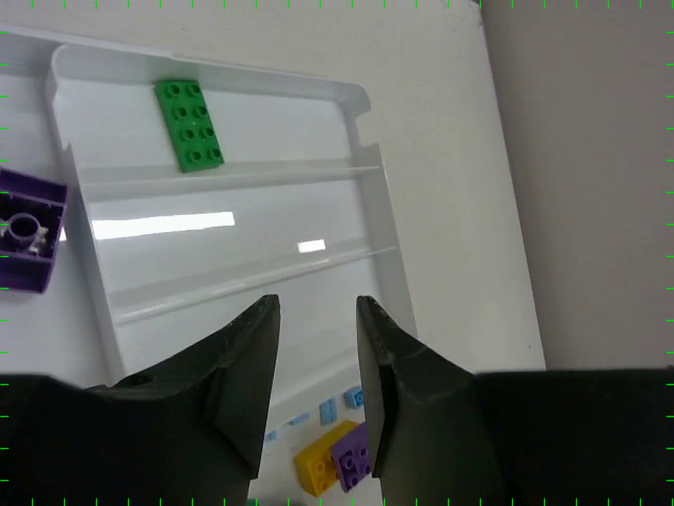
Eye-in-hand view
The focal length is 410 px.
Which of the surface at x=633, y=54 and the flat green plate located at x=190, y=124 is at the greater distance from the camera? That's the surface at x=633, y=54.
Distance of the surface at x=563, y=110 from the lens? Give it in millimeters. The surface at x=563, y=110 sits about 626 mm away.
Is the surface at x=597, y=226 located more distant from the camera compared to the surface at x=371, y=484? yes
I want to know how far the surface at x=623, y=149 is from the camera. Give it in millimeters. The surface at x=623, y=149 sits about 579 mm away.
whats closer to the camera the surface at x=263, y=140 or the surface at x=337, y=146 The surface at x=263, y=140 is the nearer one.
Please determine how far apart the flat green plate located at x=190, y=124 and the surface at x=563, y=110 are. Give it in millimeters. Just about 575 mm.
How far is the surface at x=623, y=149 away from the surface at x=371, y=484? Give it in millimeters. It's about 560 mm.
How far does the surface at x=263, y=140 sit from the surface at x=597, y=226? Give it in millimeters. About 532 mm apart.
